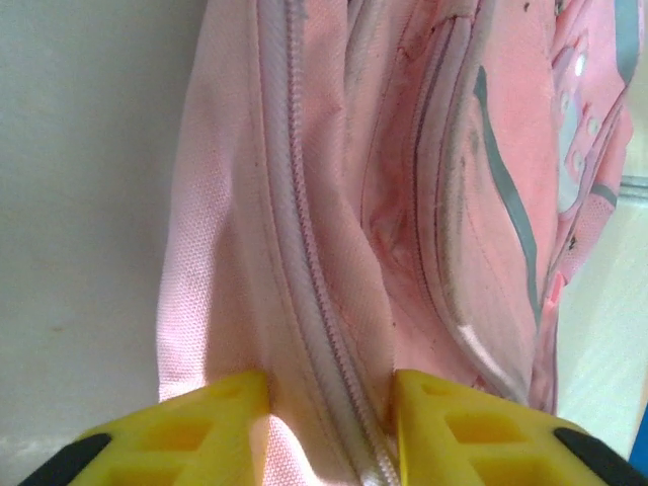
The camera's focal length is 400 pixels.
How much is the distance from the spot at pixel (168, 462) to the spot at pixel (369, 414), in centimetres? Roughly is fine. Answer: 4 centimetres
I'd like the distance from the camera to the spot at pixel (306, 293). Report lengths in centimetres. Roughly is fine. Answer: 9 centimetres
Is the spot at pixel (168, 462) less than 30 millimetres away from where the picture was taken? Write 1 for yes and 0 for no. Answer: 0
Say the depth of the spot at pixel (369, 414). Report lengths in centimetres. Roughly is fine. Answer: 9 centimetres
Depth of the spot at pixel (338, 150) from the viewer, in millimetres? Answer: 99 millimetres
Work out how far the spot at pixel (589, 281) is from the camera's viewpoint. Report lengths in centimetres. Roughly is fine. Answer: 69 centimetres
